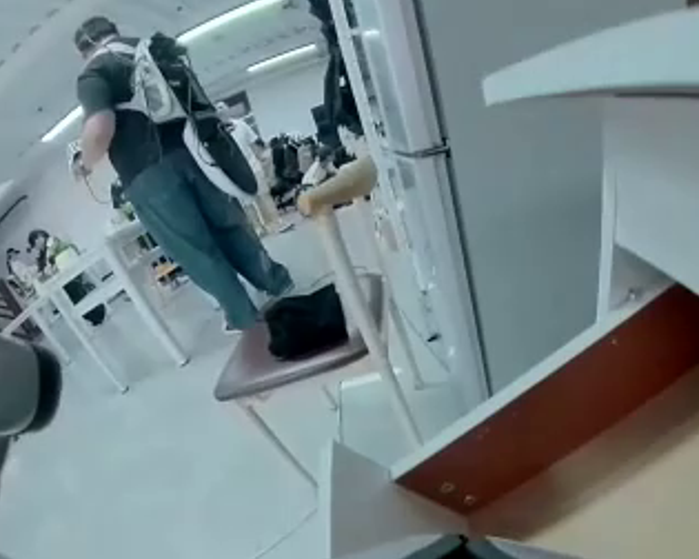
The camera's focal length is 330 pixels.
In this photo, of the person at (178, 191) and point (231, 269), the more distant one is point (231, 269).
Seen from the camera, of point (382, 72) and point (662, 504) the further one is point (382, 72).
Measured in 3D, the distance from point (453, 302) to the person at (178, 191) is 1474 mm.
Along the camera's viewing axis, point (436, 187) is 529 mm out.
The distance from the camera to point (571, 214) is 532 mm.
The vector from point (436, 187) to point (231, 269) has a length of 1597 mm.
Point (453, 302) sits 617 mm from the camera.
